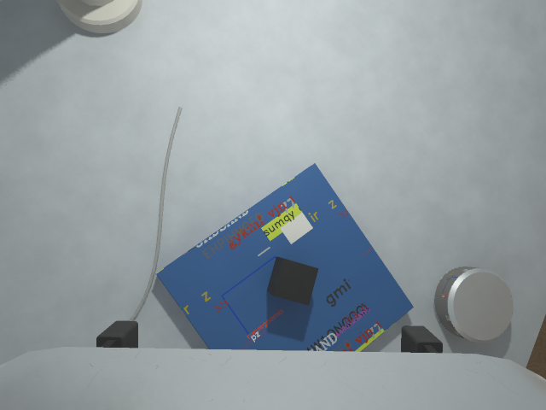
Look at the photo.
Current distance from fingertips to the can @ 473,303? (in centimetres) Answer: ~36.5 cm
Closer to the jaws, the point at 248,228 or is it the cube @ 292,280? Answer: the cube @ 292,280
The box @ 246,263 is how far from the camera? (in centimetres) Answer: ~40.6 cm
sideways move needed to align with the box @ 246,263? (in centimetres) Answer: 2.7 cm to the left
